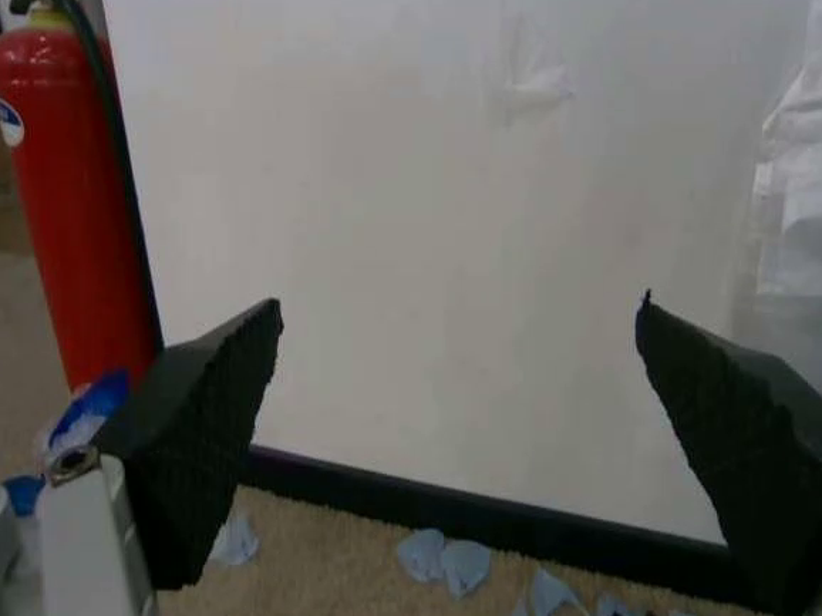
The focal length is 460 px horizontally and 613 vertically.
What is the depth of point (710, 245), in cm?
39.2
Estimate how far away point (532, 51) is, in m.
0.387
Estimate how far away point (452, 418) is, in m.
0.505
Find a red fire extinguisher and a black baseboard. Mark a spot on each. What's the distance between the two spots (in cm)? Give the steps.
Red fire extinguisher: at (59, 133), depth ≈ 50.1 cm
Black baseboard: at (697, 569), depth ≈ 46.9 cm
Difference across the image ≈ 76.0 cm
Depth difference = 50.1 - 46.9 = 3.2 cm
Total distance = sqrt(difference across the image^2 + depth difference^2) = sqrt(76.0^2 + 3.2^2) = 76.1 cm
